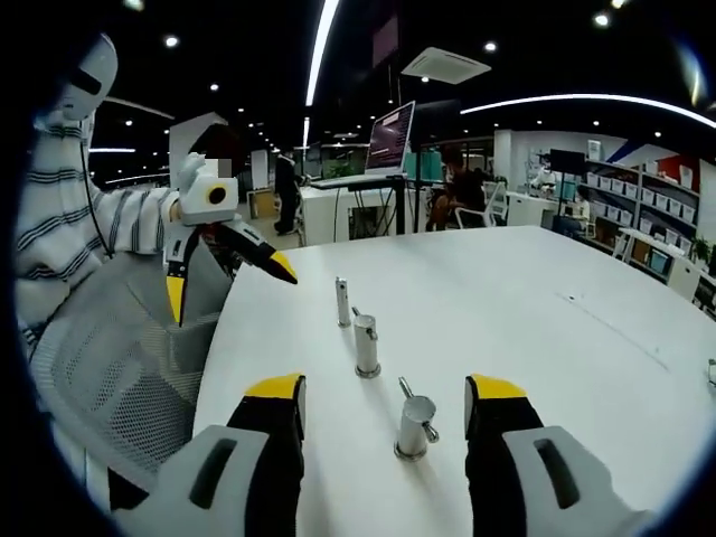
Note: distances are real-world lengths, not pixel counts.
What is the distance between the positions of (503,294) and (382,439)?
31.4 centimetres

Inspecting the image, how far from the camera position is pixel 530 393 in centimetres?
17.8

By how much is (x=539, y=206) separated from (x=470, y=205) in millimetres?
1592

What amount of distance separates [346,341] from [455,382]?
0.440 feet

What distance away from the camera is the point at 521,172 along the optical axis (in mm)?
4562

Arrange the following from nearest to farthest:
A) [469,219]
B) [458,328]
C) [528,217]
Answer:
[458,328], [469,219], [528,217]

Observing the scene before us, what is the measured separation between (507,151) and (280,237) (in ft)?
18.046

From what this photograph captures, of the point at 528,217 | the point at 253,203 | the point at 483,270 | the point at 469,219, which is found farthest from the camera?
the point at 253,203

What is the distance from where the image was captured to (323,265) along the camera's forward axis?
19.50 inches

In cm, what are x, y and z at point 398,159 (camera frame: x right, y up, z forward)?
(7.8, 34.3, 65.2)

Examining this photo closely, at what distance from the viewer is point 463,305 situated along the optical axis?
339 mm

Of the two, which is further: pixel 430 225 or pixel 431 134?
pixel 430 225

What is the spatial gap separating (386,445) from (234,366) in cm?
18.7

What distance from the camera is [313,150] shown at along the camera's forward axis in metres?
4.765

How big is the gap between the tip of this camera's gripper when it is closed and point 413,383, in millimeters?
106

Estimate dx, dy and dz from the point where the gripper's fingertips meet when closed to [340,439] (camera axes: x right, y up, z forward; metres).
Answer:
(-0.030, -0.072, 0.032)

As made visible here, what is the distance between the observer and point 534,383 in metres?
0.189

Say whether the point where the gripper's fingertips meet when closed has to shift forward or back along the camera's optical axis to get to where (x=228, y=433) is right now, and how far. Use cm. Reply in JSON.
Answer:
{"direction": "back", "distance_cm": 7.3}

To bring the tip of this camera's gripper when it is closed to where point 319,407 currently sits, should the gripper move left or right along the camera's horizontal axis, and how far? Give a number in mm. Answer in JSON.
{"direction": "left", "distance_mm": 52}

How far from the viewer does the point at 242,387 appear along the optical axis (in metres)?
0.198

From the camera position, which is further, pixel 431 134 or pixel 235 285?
pixel 431 134

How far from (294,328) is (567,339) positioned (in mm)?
379

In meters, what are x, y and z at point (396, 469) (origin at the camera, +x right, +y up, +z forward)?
(0.018, -0.145, 0.131)

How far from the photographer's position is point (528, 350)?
23.5 cm

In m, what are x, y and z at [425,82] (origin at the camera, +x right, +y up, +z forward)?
(0.926, 3.359, 3.081)

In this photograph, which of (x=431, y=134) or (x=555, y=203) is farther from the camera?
(x=555, y=203)

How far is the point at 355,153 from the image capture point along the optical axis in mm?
5187
